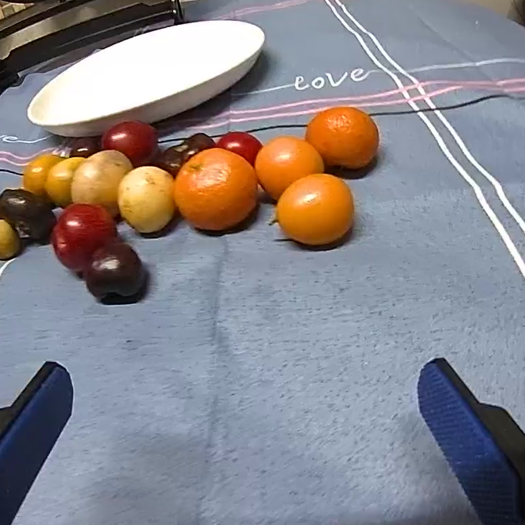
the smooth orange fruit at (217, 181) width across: 44 mm
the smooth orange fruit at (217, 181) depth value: 214 mm
